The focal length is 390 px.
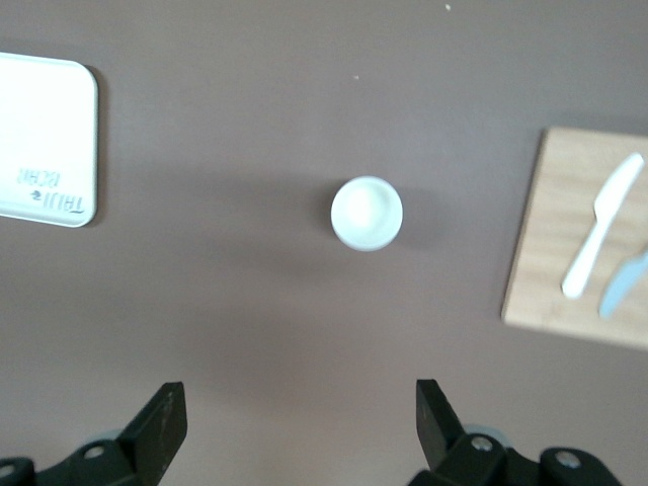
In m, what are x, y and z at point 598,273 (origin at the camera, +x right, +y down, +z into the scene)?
(0.325, 0.035, 0.462)

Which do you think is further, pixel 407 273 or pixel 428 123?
pixel 407 273

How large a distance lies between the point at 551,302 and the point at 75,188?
648mm

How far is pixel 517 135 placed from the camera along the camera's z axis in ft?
1.507

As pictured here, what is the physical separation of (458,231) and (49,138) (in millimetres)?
564

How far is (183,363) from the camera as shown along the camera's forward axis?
0.577 metres

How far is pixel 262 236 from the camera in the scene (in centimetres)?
52.5

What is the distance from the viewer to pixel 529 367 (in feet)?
1.667

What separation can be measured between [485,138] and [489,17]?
133 mm

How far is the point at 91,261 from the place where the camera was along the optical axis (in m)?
0.566

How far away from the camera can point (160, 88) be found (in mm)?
505

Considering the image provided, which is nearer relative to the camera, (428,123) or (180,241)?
(428,123)

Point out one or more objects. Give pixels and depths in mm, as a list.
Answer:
- tray (46, 137): 535 mm
- board (552, 263): 468 mm

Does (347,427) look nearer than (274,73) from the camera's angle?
No

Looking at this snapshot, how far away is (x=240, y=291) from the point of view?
1.782 ft

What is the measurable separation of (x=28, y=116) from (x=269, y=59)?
1.140 ft

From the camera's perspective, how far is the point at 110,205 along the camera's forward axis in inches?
21.45

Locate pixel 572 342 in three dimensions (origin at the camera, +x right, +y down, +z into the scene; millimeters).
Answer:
(314, 125, 495)
